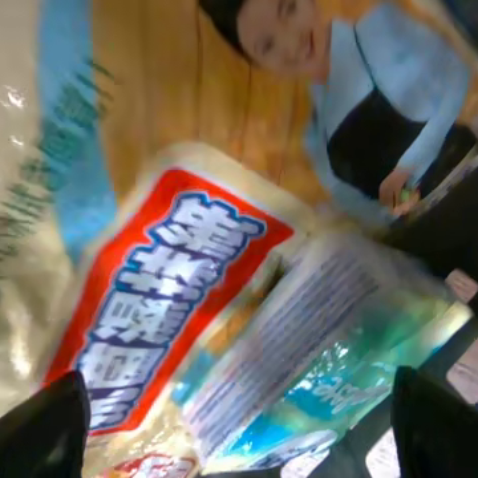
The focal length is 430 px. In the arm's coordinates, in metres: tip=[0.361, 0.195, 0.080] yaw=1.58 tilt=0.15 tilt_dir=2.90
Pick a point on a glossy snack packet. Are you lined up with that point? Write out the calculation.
Glossy snack packet: at (177, 267)
Going straight down, the gripper lands at: (236, 335)
Error right in the picture ≈ -0.015 m
Error up in the picture ≈ 0.024 m
Picture right, in the arm's axes = (cos(yaw), sin(yaw)) = (cos(1.58), sin(1.58)) = (-0.009, 1.000)
Picture up, in the arm's axes = (-sin(yaw), cos(yaw)) = (-1.000, -0.009)
Move = error right × picture right + error up × picture up = -0.015 × (-0.009, 1.000) + 0.024 × (-1.000, -0.009) = (-0.024, -0.015) m
New position = tip + move = (0.361, 0.195) + (-0.024, -0.015) = (0.337, 0.180) m
Distance to move = √((-0.024)² + (-0.015)²) = 0.028 m
Lined up (within 0.02 m)? 0.028 ≥ 0.02, so no
